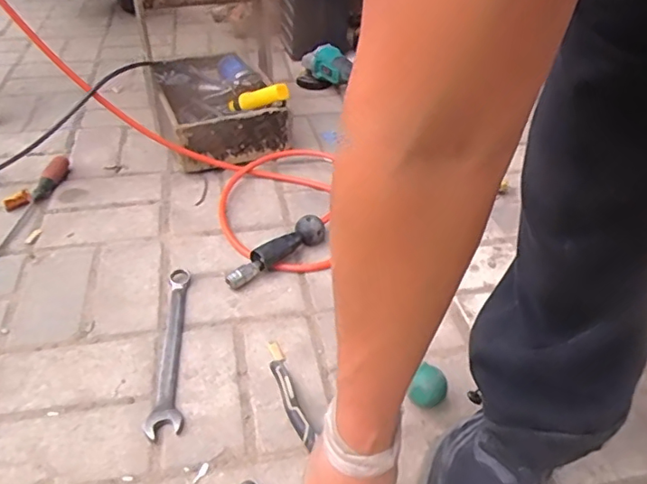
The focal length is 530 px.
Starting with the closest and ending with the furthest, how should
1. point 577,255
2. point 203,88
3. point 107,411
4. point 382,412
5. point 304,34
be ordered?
point 382,412, point 577,255, point 107,411, point 203,88, point 304,34

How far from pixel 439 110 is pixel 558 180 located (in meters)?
0.211

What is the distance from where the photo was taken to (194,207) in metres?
0.902

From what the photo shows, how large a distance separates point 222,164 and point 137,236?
22.1 centimetres

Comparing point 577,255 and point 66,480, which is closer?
point 577,255

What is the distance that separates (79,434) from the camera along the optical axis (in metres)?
0.577

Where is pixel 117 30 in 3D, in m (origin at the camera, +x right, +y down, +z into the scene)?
(-0.558, -0.573, 1.439)

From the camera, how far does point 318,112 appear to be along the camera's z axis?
119.6cm

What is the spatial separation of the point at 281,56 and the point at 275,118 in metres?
0.598

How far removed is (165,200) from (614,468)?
2.433ft

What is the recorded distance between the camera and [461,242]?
0.953 feet

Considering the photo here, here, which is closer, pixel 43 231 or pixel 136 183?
pixel 43 231

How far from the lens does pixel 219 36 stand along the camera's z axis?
1484 mm

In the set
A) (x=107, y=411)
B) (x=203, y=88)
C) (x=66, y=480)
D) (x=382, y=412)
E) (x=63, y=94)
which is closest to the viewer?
(x=382, y=412)

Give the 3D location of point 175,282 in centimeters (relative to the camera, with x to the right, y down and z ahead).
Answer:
(-20.9, 5.7, 75.3)

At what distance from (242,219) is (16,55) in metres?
0.869

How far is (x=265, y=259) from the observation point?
2.511 feet

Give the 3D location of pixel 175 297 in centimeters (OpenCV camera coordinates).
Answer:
(-20.4, 7.7, 73.3)

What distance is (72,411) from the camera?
1.965 feet

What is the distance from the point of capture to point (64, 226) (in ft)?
2.753

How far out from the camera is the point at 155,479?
1.791 ft

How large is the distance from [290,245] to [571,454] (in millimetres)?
456
